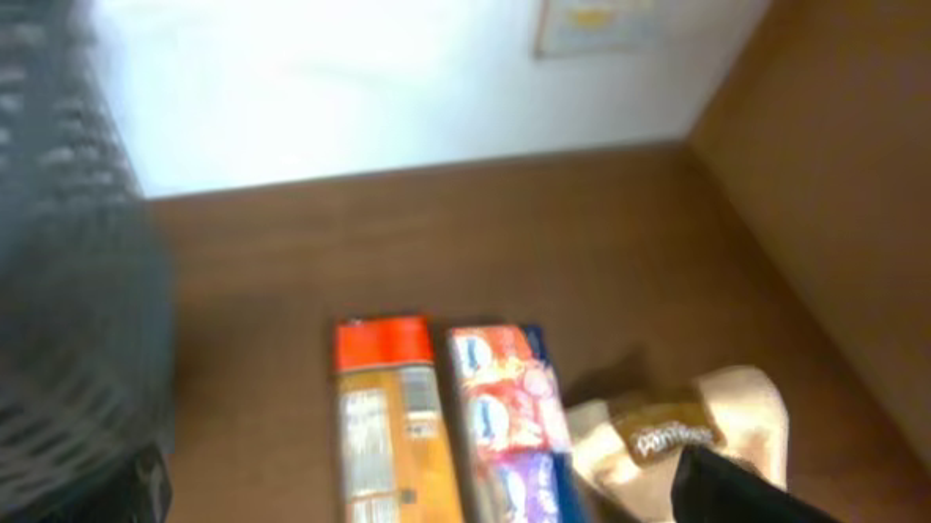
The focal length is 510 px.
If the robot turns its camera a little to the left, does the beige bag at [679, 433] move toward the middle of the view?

no

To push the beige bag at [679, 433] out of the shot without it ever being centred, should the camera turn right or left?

left

